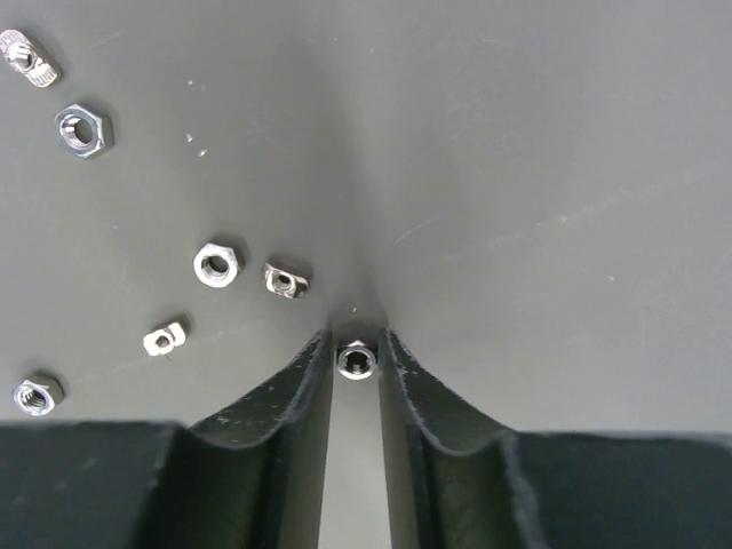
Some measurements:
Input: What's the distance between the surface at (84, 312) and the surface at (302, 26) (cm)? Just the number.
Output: 11.5
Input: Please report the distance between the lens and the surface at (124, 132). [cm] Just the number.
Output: 12.9
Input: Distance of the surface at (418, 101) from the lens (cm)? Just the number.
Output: 12.5
